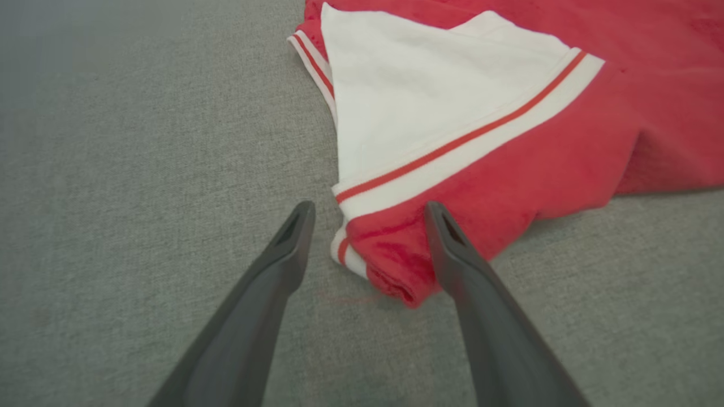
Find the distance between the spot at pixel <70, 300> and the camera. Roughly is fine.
About 4 in.
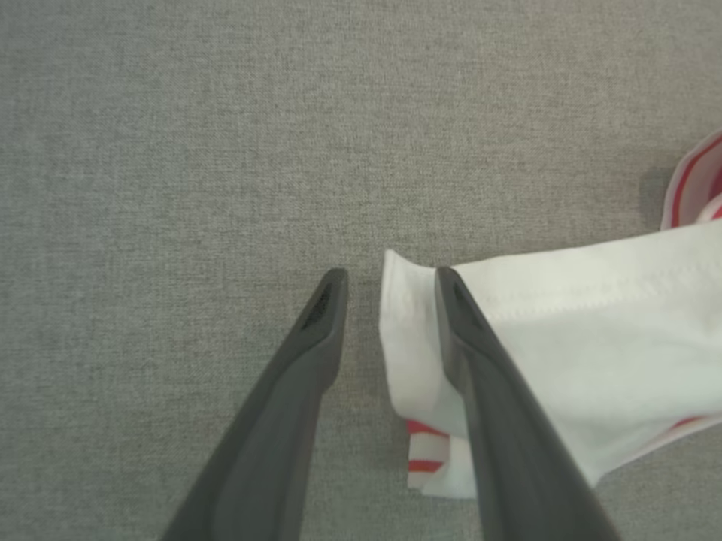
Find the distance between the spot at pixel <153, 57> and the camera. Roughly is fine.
About 6 in.
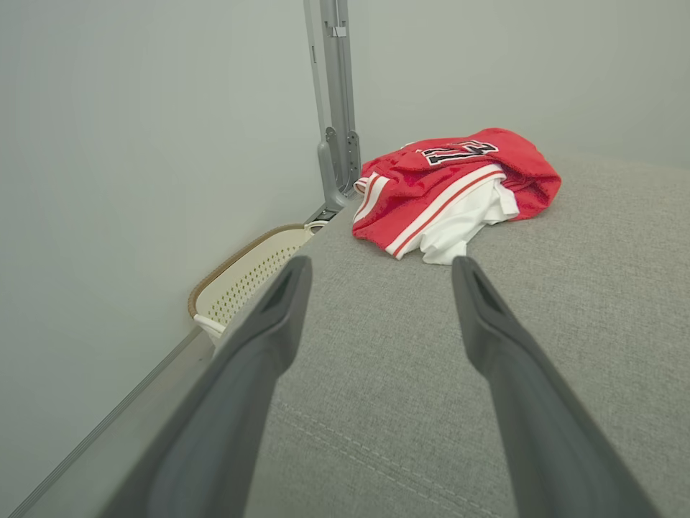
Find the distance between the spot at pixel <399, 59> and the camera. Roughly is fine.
About 31 in.
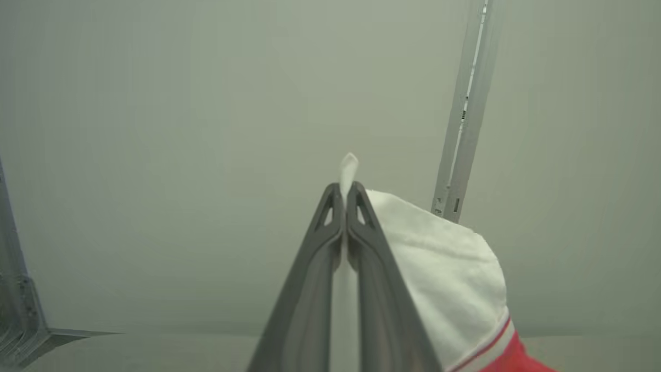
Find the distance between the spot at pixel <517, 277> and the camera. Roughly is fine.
About 26 in.
